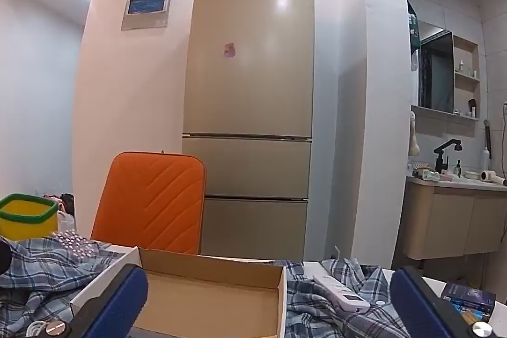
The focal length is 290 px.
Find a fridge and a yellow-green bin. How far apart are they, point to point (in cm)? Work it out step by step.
Fridge: pixel (250, 51), depth ~ 108.2 cm
Yellow-green bin: pixel (22, 216), depth ~ 37.5 cm
Difference across the image ~ 70.4 cm
Depth difference = 108.2 - 37.5 = 70.7 cm
Straight-line distance = sqrt(difference across the image**2 + depth difference**2) = sqrt(70.4**2 + 70.7**2) = 99.8 cm
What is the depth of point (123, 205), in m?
0.75
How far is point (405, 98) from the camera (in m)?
1.21
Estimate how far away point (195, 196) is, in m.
0.69
